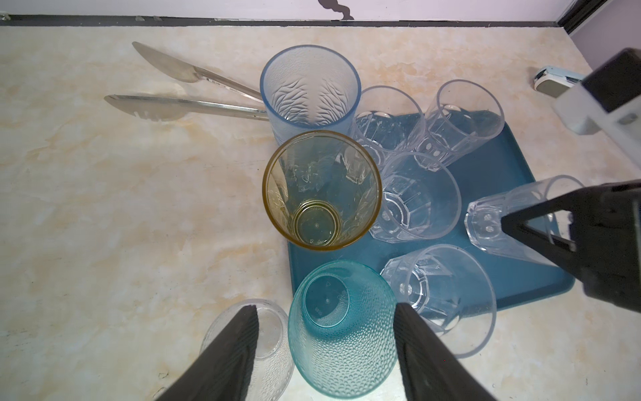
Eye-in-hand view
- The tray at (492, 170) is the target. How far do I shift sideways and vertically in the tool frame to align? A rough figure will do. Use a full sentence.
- The alignment correction needed for the tray at (492, 170) in the end effector's frame is 0.27m to the right and 0.04m down.
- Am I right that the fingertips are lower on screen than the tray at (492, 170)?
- Yes.
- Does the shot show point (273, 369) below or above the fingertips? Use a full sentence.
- Point (273, 369) appears below the fingertips in the shot.
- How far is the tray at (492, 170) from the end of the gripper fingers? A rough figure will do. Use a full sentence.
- From the fingertips, the distance to the tray comes to 0.38m.
